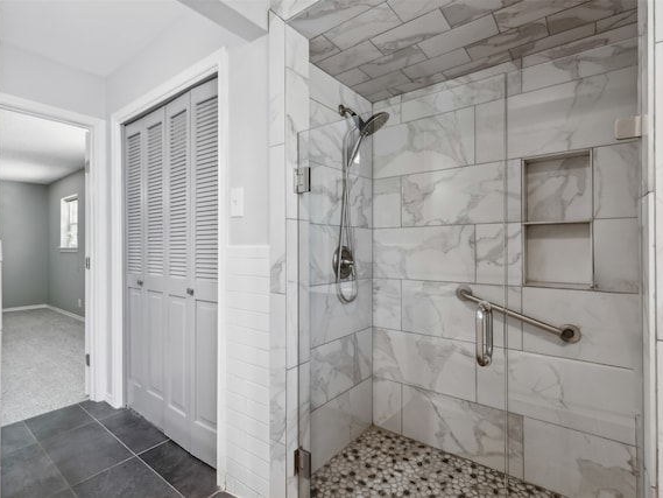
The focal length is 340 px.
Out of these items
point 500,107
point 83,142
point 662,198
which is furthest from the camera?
point 83,142

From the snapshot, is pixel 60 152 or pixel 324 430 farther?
pixel 60 152

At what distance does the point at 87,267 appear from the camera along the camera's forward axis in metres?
2.50

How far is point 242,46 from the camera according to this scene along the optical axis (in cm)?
158

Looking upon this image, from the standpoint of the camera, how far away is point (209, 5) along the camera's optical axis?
1.28m

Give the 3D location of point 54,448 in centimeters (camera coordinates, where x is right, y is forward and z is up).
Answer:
(-162, 192, -117)

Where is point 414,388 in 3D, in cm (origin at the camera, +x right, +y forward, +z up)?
(40, 164, -68)

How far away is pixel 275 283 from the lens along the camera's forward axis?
57.0 inches

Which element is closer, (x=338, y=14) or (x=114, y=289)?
(x=338, y=14)

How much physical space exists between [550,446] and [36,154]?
21.5 ft

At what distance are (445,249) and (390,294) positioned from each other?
342mm

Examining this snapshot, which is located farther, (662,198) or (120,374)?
(120,374)

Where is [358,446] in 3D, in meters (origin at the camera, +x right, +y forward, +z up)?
(0.13, 1.60, -0.93)

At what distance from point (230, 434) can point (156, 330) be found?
3.07 ft

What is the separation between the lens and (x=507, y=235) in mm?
1338

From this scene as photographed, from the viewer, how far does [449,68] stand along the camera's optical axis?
176cm

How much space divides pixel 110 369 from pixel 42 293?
19.1ft

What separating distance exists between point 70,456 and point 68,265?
5.38 metres

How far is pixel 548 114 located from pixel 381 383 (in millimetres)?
1414

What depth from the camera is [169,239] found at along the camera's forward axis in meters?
2.10

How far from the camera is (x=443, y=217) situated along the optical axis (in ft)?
4.76

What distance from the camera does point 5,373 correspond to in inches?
119

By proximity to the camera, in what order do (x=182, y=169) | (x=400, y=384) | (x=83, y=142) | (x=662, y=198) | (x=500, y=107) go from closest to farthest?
(x=662, y=198), (x=500, y=107), (x=400, y=384), (x=182, y=169), (x=83, y=142)
